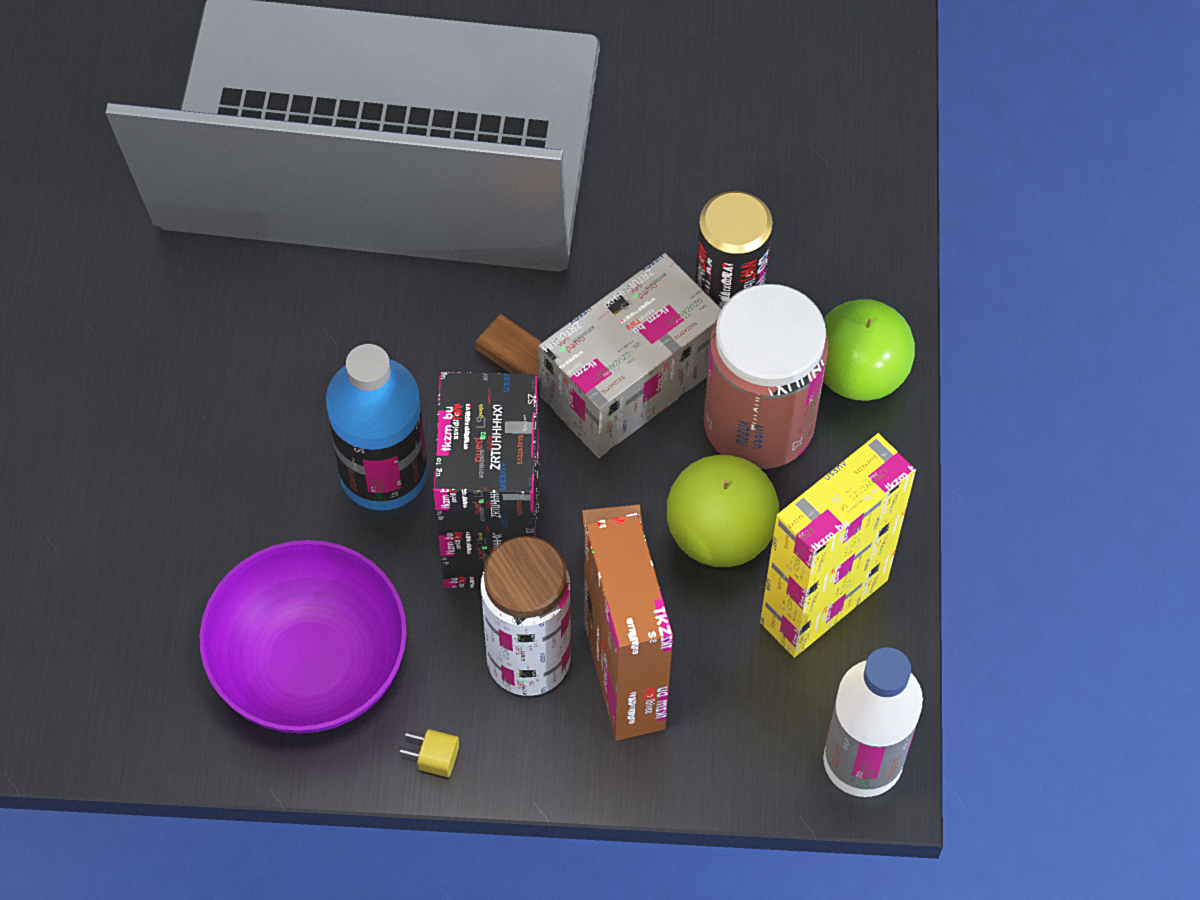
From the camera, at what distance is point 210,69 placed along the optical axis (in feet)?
6.944

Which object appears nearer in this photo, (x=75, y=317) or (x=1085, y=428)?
(x=75, y=317)

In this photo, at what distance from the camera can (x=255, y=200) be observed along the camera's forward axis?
1.982 metres

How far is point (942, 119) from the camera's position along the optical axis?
2957mm

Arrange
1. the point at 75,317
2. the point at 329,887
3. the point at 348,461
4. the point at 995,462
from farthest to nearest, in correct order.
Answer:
the point at 995,462, the point at 329,887, the point at 75,317, the point at 348,461

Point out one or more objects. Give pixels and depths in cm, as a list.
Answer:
- box (484, 468): 178.7 cm

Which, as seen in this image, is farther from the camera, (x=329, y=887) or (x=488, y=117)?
(x=329, y=887)

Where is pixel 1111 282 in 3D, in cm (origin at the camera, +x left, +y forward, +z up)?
(-55.7, 286.2, 18.2)

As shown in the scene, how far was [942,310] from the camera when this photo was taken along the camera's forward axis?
284.4cm

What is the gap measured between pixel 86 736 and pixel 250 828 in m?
0.723

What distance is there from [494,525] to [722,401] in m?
0.198

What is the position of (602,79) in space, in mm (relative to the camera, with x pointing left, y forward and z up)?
(-2, 2130, 300)

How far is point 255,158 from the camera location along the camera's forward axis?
190.8 cm

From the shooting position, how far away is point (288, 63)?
2120 mm

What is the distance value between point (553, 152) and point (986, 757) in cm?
100.9

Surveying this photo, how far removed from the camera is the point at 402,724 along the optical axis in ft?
6.151

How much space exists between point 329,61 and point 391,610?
1.629 feet

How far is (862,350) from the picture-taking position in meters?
1.940
